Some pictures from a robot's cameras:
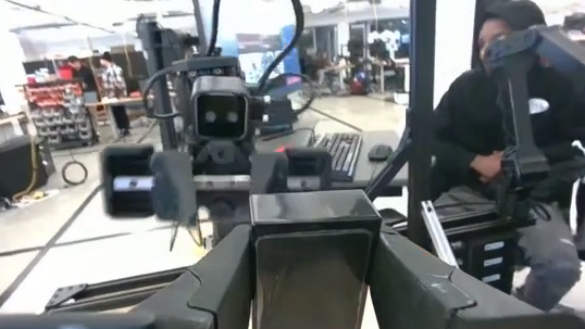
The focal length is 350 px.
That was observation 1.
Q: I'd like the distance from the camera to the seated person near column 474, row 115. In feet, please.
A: about 4 feet
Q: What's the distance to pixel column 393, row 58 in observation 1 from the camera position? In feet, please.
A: about 16 feet
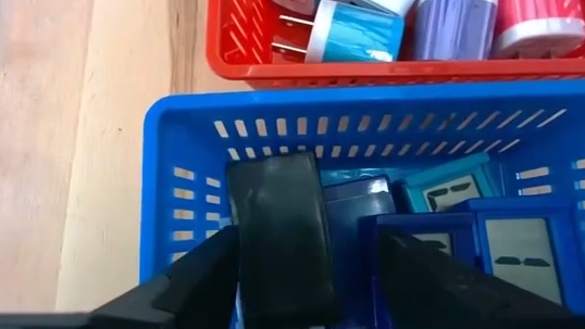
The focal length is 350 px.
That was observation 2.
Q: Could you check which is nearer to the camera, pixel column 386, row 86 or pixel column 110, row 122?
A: pixel column 386, row 86
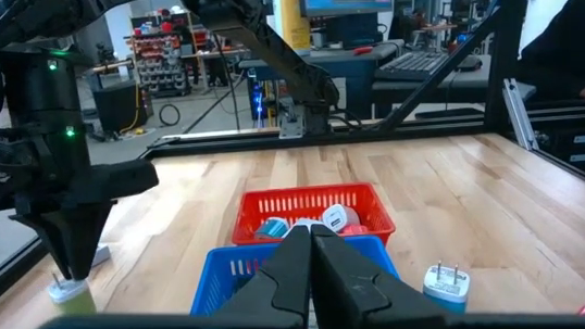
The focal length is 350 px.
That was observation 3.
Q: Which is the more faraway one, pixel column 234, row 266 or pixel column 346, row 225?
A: pixel column 346, row 225
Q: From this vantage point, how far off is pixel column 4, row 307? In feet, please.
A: about 1 foot
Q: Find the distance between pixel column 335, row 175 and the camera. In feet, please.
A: about 2 feet
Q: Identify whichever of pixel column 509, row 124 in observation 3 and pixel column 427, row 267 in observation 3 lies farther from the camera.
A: pixel column 509, row 124 in observation 3
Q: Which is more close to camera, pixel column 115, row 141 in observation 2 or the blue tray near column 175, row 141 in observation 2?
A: the blue tray near column 175, row 141 in observation 2
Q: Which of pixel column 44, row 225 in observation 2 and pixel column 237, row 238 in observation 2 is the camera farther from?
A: pixel column 44, row 225 in observation 2
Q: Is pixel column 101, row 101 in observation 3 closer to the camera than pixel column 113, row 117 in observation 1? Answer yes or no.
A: yes
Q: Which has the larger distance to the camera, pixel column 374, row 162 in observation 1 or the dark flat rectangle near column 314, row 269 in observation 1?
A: pixel column 374, row 162 in observation 1
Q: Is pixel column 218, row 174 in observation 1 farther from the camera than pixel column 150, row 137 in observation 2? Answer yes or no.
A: yes
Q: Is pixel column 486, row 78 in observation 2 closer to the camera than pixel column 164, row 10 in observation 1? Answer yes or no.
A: yes
